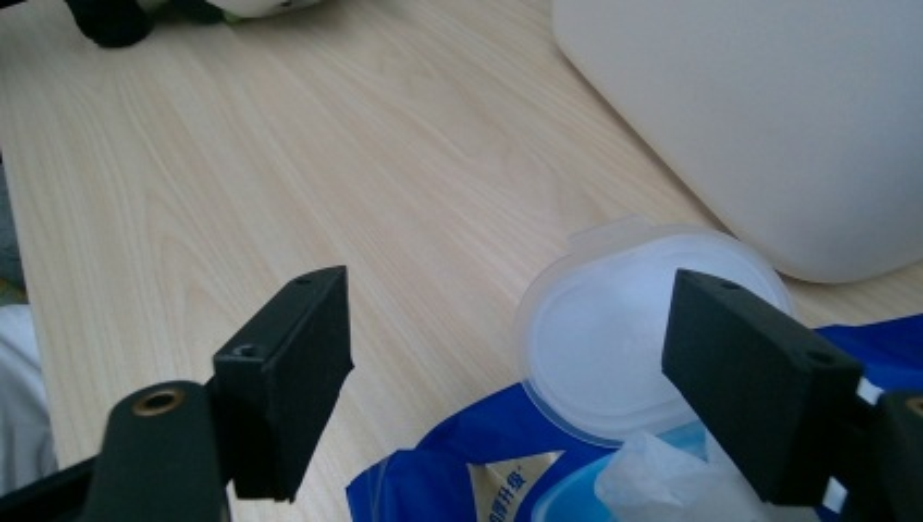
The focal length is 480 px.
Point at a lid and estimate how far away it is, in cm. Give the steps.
Position in the image: (595, 307)
Edges: (551, 420), (718, 234)
Span in the image = sqrt((718 - 551)**2 + (420 - 234)**2) = 250 px
Real span ~ 8.4 cm
Distance from the camera = focal length * real span / span in the image = 480 * 8.4 / 250 = 16.1 cm
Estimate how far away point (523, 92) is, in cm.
30.1
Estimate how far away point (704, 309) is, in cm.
8.8
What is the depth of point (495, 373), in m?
0.19
